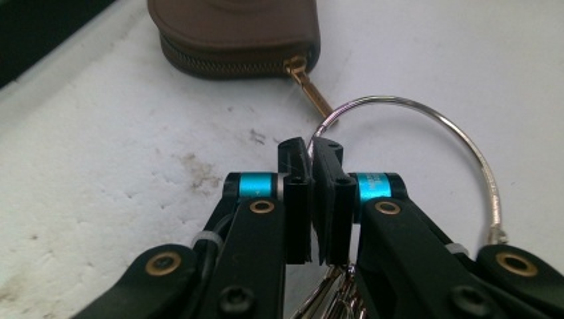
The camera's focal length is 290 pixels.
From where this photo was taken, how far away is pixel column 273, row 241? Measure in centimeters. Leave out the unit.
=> 6.2
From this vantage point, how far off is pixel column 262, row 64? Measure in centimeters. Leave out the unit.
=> 13.7
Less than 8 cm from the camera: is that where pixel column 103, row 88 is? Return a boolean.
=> False
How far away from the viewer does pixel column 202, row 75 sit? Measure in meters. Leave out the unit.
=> 0.147
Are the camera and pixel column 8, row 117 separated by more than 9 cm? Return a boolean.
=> True
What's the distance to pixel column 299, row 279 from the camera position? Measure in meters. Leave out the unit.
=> 0.104
